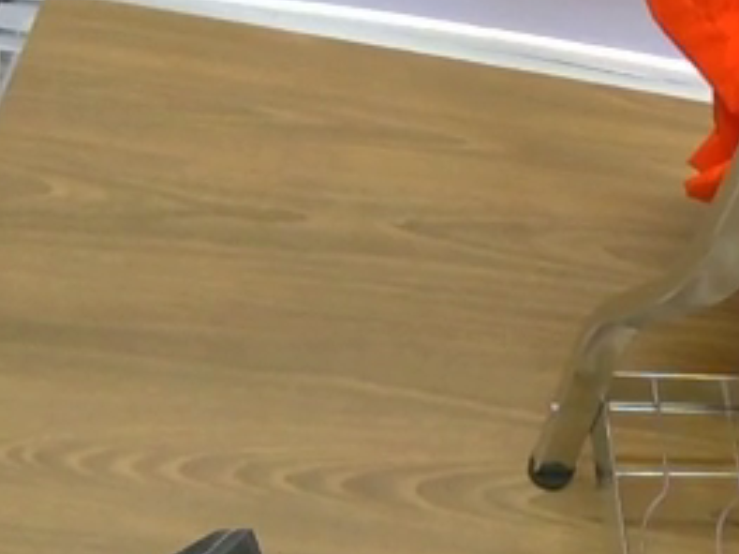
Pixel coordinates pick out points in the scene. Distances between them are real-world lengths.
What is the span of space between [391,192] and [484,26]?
0.166 meters

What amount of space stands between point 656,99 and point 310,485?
1.184ft

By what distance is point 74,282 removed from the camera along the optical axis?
0.609 metres

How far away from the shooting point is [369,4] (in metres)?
0.761

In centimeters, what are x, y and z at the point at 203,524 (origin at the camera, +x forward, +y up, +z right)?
(52.7, -11.7, -7.7)

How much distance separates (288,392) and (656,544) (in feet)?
0.665

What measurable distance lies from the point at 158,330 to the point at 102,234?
7.0 cm

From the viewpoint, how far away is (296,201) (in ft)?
2.142

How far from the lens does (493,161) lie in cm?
68.3

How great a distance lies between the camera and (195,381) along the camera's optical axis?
1.888ft

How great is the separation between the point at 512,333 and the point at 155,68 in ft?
0.906

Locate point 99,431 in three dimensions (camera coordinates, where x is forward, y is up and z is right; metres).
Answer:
(0.556, -0.076, -0.129)

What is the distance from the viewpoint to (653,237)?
0.654 meters

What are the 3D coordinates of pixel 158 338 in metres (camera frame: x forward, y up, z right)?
(0.590, -0.033, -0.106)

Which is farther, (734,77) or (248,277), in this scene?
(248,277)

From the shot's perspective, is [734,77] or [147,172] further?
[147,172]

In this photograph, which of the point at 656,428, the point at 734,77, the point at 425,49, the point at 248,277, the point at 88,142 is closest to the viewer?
the point at 734,77

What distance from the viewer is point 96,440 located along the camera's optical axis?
55.2 centimetres

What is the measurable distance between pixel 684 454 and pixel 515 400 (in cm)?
9.4

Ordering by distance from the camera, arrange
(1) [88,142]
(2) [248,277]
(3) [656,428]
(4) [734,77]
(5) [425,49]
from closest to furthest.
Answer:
(4) [734,77]
(3) [656,428]
(2) [248,277]
(1) [88,142]
(5) [425,49]

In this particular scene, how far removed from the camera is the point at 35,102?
687 millimetres

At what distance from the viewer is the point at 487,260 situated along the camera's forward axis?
63.5 centimetres

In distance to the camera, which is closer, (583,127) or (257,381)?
(257,381)
